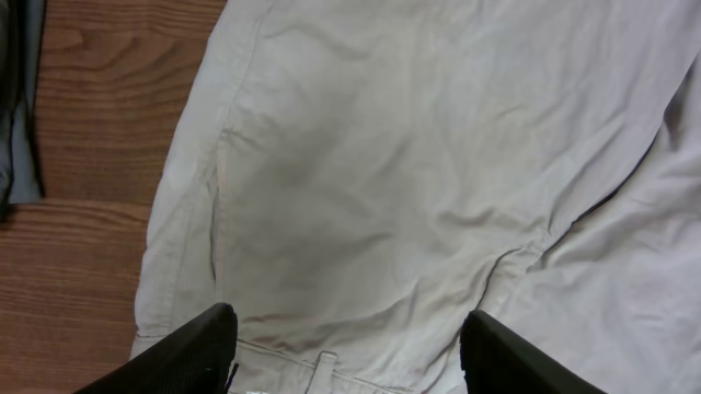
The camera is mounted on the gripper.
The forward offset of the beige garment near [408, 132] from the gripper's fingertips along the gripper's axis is 189 mm.
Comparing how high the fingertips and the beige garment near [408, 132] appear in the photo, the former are lower.
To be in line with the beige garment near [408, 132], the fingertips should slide 42 mm right.
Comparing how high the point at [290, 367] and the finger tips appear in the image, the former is lower.
